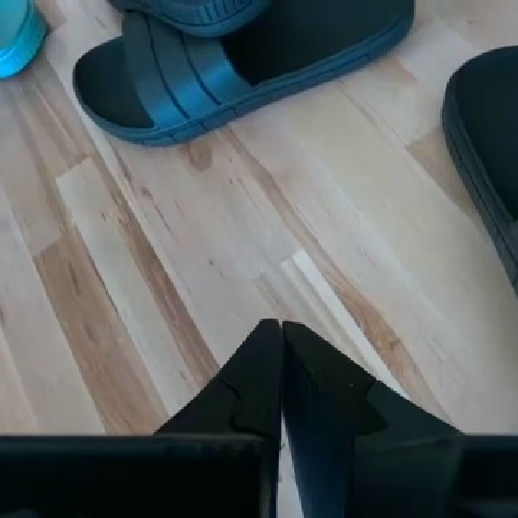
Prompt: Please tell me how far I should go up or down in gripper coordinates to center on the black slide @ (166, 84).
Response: up by 6.2 centimeters

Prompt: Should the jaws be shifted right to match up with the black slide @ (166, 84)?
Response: no

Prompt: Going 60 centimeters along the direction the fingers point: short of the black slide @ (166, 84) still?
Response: no

